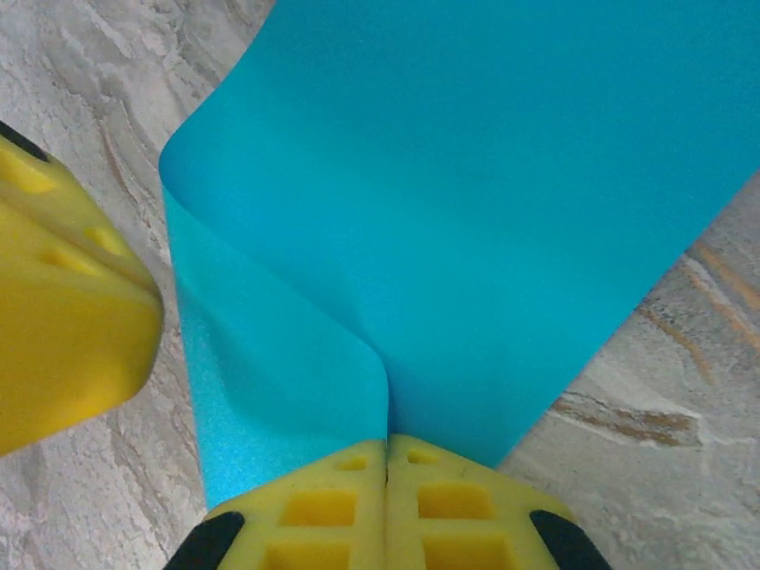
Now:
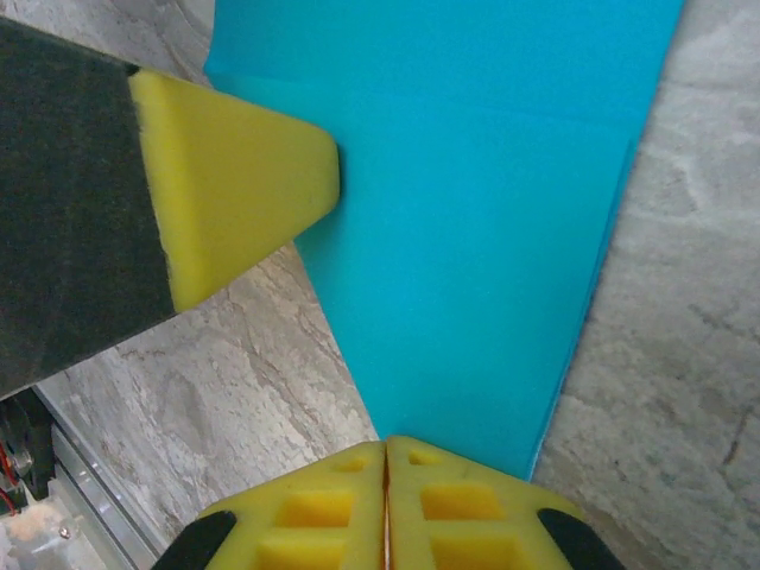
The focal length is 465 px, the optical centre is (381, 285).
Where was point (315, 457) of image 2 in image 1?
[156, 543]
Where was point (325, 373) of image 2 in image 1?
[186, 470]
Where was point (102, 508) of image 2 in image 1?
out of view
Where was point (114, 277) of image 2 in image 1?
moved
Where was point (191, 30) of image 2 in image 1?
[131, 131]
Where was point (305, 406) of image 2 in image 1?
[158, 494]
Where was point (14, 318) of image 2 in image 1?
out of view
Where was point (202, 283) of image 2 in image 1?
moved
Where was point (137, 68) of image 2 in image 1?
moved
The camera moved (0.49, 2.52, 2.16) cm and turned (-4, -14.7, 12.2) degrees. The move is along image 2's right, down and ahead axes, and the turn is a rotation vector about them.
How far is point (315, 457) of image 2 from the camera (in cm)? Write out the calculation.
In image 1: (156, 543)
Lens distortion: small
Corrected for the turn = (156, 543) rotated by (4, 14.7, -12.2) degrees = (343, 511)
Disparity in y = 511 - 457 = 54 px
Pixels from centre = 511 - 285 = 226 px
Depth = (focal length × move down - pixels from centre × move ahead) / disparity = (465 × 2.52 - 226 × 2.16) / 54 = (1171.8 - 488.16) / 54 = 683.64 / 54 = 12.7 cm
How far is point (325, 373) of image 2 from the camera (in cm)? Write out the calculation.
In image 1: (186, 470)
Lens distortion: small
Corrected for the turn = (186, 470) rotated by (4, 14.7, -12.2) degrees = (353, 446)
Disparity in y = 446 - 373 = 73 px
Pixels from centre = 446 - 285 = 161 px
Depth = (focal length × move down - pixels from centre × move ahead) / disparity = (465 × 2.52 - 161 × 2.16) / 73 = (1171.8 - 347.76) / 73 = 824.04 / 73 = 11.3 cm
